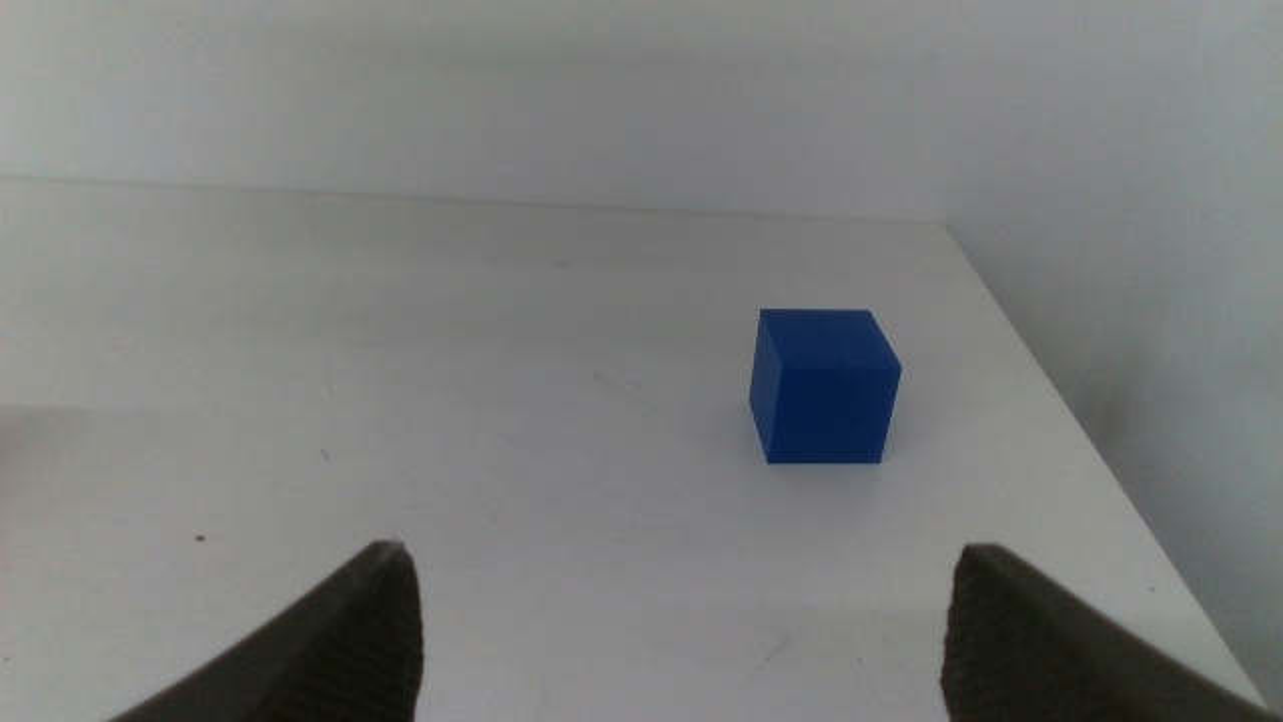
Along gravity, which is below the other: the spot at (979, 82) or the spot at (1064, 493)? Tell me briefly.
Of the spot at (979, 82) and the spot at (1064, 493), the spot at (1064, 493) is lower.

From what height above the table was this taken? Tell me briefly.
The camera is 25.1cm above the table.

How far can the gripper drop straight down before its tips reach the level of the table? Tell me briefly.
The tool tip's height over the table is 16.2cm.

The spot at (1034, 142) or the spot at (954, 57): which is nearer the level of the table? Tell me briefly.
Of the spot at (1034, 142) and the spot at (954, 57), the spot at (1034, 142) is lower.

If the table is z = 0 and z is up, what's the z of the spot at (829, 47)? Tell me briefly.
The spot at (829, 47) is 11.8cm above the table.

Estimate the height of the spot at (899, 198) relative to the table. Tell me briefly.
Measured up from the table, the spot at (899, 198) is at 2.0cm.

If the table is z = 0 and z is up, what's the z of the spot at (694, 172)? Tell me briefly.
Measured up from the table, the spot at (694, 172) is at 2.4cm.

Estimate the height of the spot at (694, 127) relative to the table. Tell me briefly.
Measured up from the table, the spot at (694, 127) is at 5.7cm.

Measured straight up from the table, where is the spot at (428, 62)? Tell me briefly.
The spot at (428, 62) is 8.3cm above the table.

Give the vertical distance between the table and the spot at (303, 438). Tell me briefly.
Measured up from the table, the spot at (303, 438) is at 0.0cm.

